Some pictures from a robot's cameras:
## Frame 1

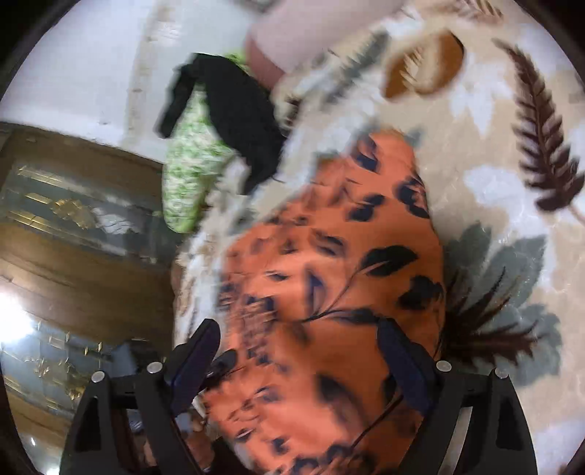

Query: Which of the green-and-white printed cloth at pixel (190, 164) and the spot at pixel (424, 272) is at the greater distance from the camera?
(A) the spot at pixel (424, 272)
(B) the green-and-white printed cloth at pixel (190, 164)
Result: B
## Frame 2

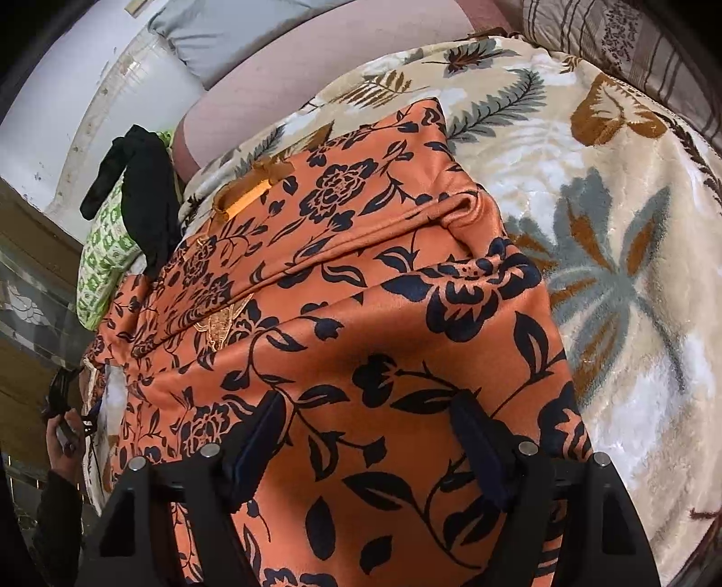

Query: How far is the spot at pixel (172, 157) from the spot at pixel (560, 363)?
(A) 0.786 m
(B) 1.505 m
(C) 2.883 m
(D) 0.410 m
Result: A
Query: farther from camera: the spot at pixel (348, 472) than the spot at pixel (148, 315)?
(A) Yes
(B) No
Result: B
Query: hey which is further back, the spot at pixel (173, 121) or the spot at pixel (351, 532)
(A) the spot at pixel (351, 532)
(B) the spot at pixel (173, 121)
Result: B
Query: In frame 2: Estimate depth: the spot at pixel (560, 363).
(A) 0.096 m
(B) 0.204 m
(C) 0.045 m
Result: A
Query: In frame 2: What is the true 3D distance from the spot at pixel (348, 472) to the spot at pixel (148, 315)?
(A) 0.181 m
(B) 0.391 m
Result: B
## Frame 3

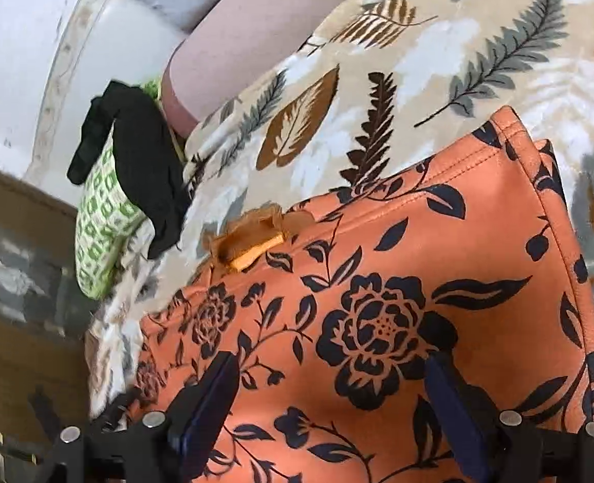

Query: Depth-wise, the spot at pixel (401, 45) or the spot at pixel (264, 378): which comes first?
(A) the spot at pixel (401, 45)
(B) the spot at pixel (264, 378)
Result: B
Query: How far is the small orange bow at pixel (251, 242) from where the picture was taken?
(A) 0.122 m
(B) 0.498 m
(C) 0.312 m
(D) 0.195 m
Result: C
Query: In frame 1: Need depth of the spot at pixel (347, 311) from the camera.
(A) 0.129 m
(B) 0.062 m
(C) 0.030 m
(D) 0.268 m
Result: A
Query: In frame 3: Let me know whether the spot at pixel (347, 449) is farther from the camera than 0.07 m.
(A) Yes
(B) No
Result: A
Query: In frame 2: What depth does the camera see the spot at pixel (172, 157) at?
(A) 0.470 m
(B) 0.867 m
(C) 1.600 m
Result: A
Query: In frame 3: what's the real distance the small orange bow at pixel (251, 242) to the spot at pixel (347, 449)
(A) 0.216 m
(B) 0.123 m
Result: A
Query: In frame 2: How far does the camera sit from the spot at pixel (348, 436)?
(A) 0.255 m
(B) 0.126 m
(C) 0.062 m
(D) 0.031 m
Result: B
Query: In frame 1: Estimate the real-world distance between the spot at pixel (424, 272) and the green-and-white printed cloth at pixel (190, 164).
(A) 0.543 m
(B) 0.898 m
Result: A
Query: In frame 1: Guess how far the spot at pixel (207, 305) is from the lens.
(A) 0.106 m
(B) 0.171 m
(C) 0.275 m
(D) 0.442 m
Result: D
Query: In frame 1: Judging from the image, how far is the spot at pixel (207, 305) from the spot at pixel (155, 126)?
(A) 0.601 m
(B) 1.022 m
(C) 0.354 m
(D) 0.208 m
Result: B
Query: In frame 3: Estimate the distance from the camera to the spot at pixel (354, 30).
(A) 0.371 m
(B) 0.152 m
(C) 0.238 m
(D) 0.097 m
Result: A
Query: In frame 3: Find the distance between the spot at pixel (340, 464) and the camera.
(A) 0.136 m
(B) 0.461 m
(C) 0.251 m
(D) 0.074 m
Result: A
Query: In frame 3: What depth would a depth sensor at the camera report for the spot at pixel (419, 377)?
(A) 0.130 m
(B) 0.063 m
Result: A
